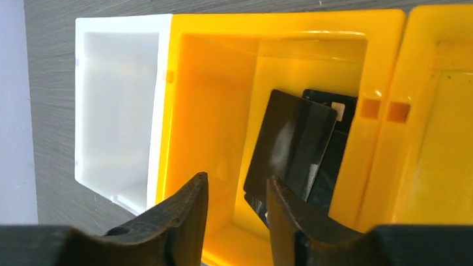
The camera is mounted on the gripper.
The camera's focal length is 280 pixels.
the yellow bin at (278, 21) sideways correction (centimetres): right 2.0
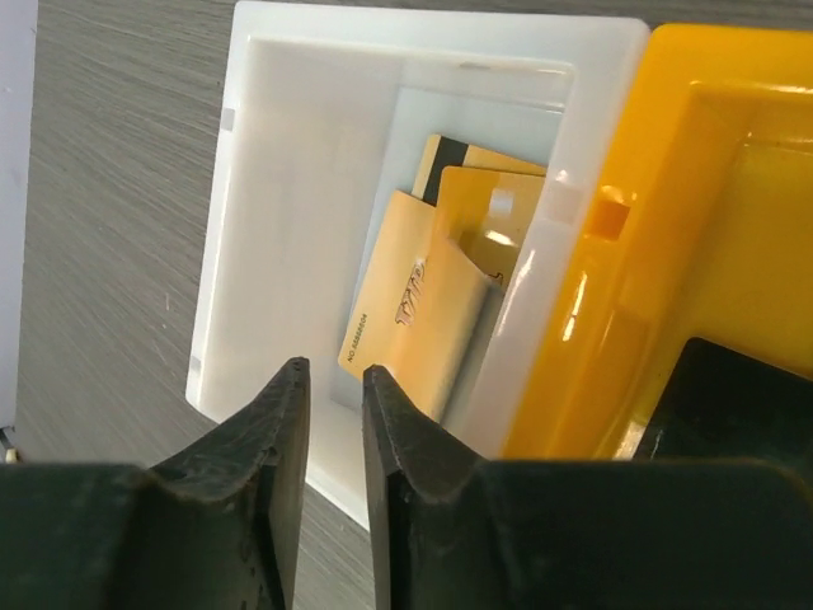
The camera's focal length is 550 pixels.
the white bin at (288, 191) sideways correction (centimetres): left 1.8
